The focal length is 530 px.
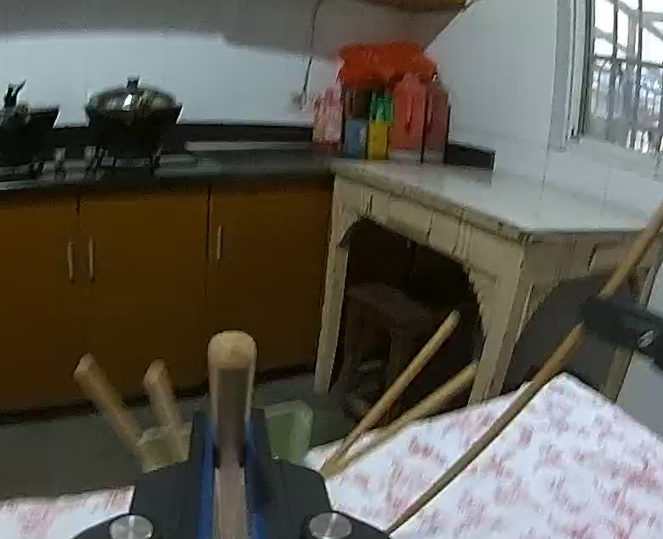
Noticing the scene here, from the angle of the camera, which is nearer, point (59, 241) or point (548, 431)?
point (548, 431)

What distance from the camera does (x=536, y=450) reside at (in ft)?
2.084

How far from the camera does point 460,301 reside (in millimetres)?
1597

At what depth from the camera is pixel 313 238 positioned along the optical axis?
5.678 feet

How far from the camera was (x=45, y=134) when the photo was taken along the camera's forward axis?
1.377 m

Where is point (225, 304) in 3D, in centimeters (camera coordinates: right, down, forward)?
(-33.5, 11.1, 163.9)

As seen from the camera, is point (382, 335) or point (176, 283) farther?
point (382, 335)

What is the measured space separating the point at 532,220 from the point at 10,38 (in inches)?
68.37

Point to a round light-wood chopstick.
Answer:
(231,375)

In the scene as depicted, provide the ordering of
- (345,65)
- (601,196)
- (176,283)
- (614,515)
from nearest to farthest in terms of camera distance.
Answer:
(614,515)
(176,283)
(601,196)
(345,65)

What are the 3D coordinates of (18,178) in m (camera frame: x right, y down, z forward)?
(-0.834, -0.262, 1.219)

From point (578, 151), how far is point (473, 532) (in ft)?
5.378

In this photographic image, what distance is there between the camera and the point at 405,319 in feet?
4.682

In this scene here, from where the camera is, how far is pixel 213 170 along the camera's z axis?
151.9 cm

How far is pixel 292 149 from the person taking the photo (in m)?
2.048

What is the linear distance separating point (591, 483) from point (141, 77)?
73.53 inches

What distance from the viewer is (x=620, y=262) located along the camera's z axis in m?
1.262

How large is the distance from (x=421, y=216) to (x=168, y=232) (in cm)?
71.1
